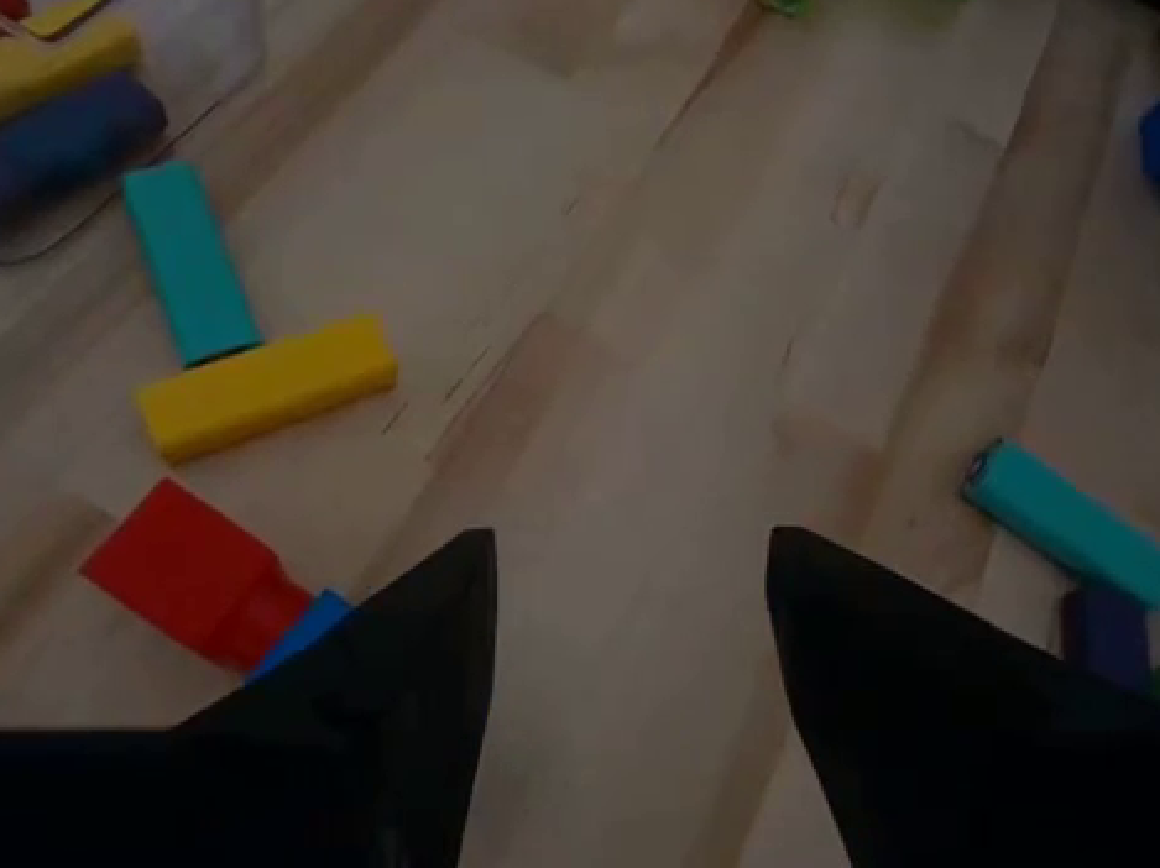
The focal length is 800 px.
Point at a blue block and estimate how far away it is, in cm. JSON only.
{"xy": [201, 297], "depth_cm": 25.5}
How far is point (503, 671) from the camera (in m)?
0.241
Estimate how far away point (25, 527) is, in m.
0.231
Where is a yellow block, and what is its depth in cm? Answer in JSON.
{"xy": [295, 377], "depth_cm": 24.9}
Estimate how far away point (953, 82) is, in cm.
38.9
